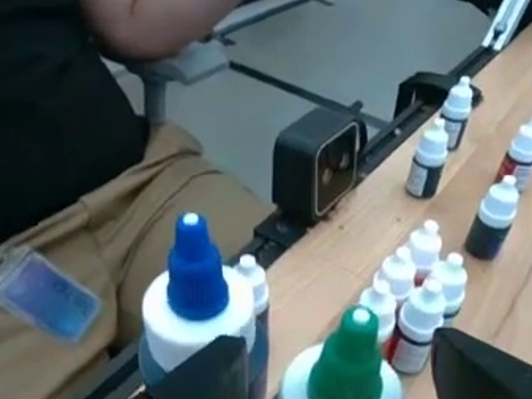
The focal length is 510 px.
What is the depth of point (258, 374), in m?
0.14
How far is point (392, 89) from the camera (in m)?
2.14
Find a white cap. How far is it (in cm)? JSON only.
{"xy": [528, 141], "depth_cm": 30.2}
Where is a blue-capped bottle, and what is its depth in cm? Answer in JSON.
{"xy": [198, 297], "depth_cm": 11.6}
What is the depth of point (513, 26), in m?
0.49
